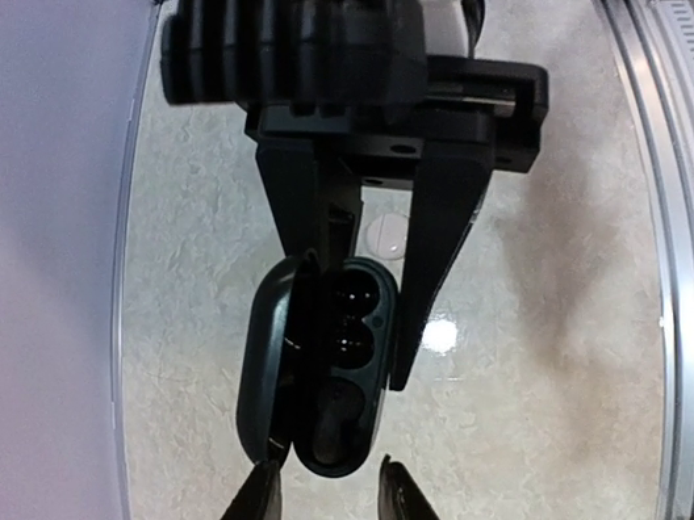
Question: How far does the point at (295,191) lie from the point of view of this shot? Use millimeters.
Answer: 135 mm

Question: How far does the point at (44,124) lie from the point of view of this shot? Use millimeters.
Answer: 540 mm

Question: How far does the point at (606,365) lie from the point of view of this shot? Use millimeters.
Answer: 373 mm

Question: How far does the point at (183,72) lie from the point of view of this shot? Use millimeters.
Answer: 62 mm

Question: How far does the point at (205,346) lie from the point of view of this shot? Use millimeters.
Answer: 551 mm

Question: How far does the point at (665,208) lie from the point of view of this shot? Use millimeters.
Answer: 367 mm

